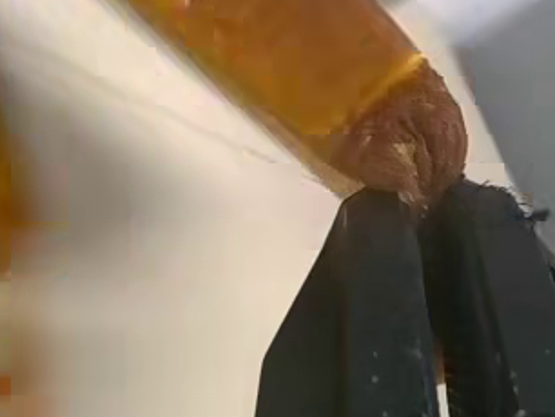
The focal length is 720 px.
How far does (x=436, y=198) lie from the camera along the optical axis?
85 mm

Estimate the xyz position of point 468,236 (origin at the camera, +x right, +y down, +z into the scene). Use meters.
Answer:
(0.021, 0.003, 0.077)

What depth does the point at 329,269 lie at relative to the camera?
7.9cm

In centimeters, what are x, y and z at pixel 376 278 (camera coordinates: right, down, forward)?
(1.0, 0.7, 7.1)

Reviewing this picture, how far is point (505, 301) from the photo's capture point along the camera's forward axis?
0.067 m

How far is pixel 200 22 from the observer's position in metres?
0.088

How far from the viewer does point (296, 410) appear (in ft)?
0.214

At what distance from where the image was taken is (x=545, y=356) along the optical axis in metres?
0.062

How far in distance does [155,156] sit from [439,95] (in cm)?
17.3

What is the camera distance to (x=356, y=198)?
0.083 m

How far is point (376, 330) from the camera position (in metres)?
0.066

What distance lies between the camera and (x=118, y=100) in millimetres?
252

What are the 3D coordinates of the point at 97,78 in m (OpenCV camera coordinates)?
(-0.060, -0.044, 0.247)
